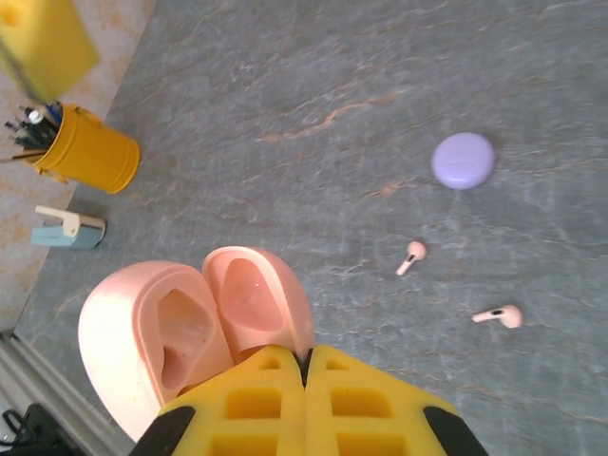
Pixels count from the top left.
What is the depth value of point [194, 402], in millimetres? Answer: About 65 mm
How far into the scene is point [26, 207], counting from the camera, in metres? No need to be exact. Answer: About 0.65 m
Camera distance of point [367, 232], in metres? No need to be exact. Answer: About 0.35 m
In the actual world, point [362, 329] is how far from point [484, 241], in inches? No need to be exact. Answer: About 5 in
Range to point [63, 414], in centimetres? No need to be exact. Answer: About 49 cm
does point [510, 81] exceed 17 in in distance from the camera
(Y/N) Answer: N
